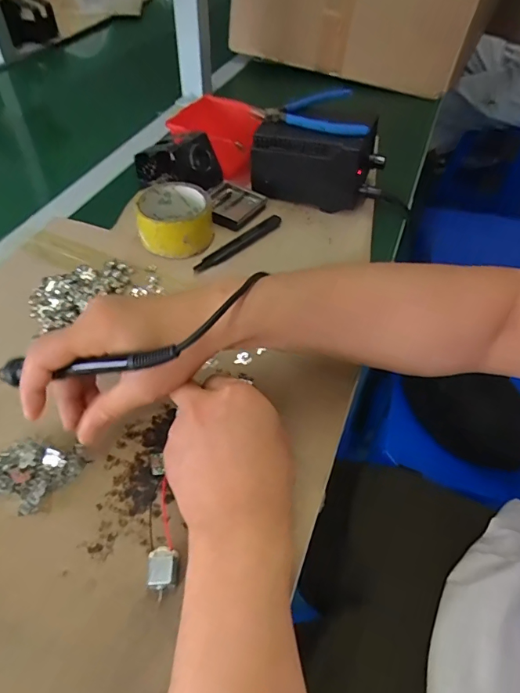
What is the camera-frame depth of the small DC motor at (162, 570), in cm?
30.0
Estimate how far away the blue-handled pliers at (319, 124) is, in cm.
59.1
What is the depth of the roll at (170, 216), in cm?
52.3
